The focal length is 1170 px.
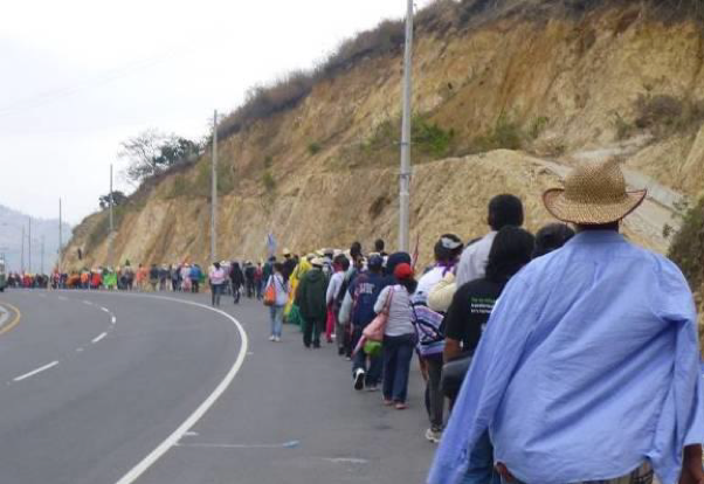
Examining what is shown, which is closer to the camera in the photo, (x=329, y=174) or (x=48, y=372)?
(x=48, y=372)

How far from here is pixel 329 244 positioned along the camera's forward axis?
4756 cm

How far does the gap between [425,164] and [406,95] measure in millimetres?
13659

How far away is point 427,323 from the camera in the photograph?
1092 centimetres

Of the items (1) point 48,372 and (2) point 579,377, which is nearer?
(2) point 579,377

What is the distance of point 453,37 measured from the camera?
164 feet

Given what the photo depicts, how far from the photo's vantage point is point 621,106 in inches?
1425

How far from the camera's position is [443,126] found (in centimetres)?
4425

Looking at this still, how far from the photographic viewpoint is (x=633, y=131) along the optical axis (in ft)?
114

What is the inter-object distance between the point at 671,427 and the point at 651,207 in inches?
1050

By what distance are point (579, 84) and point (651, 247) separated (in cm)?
1209

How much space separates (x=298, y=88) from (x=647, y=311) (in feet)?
212

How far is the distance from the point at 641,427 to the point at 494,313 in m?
0.70

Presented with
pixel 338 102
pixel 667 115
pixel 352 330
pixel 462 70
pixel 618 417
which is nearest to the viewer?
pixel 618 417

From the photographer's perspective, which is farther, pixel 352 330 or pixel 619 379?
pixel 352 330

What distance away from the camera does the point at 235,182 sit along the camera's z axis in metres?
69.1

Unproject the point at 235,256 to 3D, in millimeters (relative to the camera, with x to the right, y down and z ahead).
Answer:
(-6263, 787, 62844)

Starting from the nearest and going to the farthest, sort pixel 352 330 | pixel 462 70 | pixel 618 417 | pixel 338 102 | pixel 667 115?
pixel 618 417, pixel 352 330, pixel 667 115, pixel 462 70, pixel 338 102

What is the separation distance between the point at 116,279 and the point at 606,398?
226 ft

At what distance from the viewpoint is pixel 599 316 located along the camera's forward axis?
13.3 feet

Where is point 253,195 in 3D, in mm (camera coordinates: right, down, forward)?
(-5361, -2506, 63344)

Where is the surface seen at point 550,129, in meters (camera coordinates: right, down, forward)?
(6.52, -3.71, 38.41)

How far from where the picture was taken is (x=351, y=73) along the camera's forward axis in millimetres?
61438
